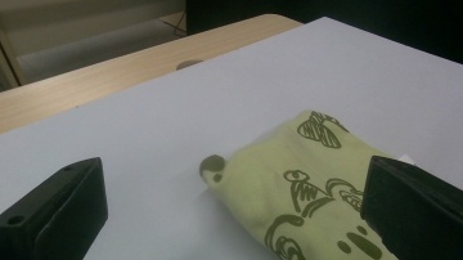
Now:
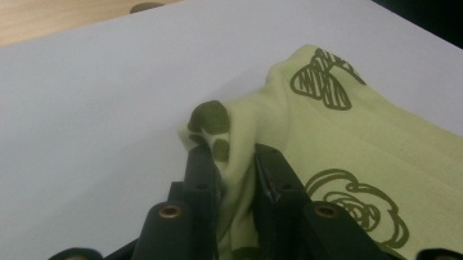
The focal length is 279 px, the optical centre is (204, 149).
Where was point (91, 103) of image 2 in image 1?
[156, 137]
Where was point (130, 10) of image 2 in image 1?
[176, 68]
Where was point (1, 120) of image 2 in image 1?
[95, 151]
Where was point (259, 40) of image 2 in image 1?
[283, 80]
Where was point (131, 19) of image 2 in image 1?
[180, 74]
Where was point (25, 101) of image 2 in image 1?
[109, 137]
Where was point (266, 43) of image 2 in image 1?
[290, 82]
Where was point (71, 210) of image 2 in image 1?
[148, 211]
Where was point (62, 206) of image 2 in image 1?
[141, 208]
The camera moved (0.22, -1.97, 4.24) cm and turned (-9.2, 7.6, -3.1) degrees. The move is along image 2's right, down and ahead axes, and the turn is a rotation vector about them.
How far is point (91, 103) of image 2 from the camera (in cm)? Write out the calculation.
In image 1: (156, 137)
Lens distortion: small
Corrected for the turn = (156, 137) rotated by (9.2, -7.6, 3.1) degrees = (117, 86)
Parallax in x = 117 - 91 = 26 px
Pixels from centre = 117 - 204 = -87 px
Depth = (focal length * move right - pixels from centre * move ahead) / parallax = (279 * 0.22 - (-87) * 4.24) / 26 = (61.38 - (-368.88)) / 26 = 430.26 / 26 = 16.5 cm
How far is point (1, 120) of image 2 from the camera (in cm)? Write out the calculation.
In image 1: (95, 151)
Lens distortion: small
Corrected for the turn = (95, 151) rotated by (9.2, -7.6, 3.1) degrees = (49, 97)
Parallax in x = 49 - 1 = 48 px
Pixels from centre = 49 - 204 = -155 px
Depth = (focal length * move right - pixels from centre * move ahead) / parallax = (279 * 0.22 - (-155) * 4.24) / 48 = (61.38 - (-657.2)) / 48 = 718.58 / 48 = 15.0 cm
